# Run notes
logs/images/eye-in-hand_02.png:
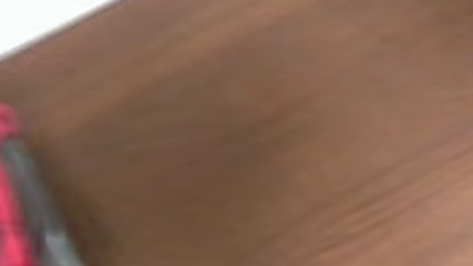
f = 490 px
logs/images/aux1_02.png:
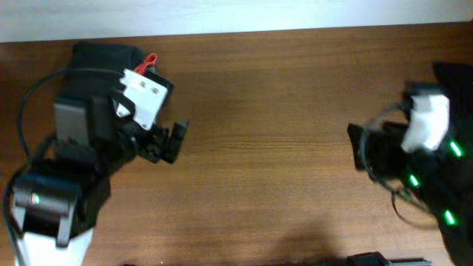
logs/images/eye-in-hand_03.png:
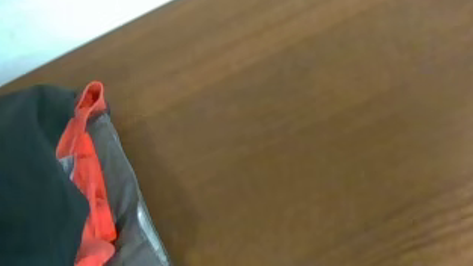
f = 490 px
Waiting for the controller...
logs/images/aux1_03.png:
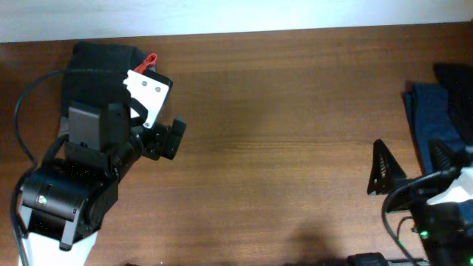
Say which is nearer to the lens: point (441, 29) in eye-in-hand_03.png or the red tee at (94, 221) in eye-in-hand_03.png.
The red tee at (94, 221) in eye-in-hand_03.png, I think.
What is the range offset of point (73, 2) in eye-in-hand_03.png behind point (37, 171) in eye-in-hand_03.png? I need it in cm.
Depth difference is 14.3 centimeters.
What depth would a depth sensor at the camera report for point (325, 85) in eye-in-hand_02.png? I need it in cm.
Point (325, 85) in eye-in-hand_02.png sits about 55.0 centimeters away.
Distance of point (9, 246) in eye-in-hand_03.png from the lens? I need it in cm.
It's 40.0 centimeters away.
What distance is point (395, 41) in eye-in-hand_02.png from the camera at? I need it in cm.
Roughly 57.0 centimeters from the viewpoint.
